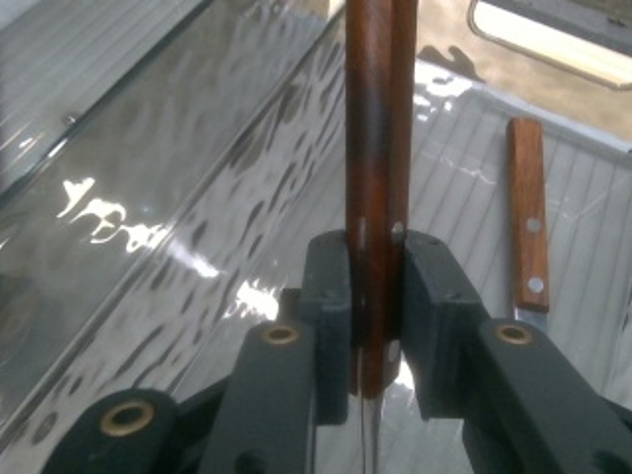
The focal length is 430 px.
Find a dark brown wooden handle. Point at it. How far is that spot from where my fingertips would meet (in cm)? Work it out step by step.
Where the fingertips would meet: pixel (369, 262), depth ≈ 11.2 cm
Dark brown wooden handle: pixel (528, 230), depth ≈ 18.9 cm
Ahead = object depth - fingertip depth = 18.9 - 11.2 = 7.7 cm
Right of the fingertips ≈ 7.7 cm
Down from the fingertips ≈ -1.0 cm
Total distance = √(ahead² + right² + down²) = √(7.7² + 7.7² + (-1.0)²) = 10.9 cm
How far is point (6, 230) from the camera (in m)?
0.108
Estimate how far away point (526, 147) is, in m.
0.208
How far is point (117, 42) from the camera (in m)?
0.230
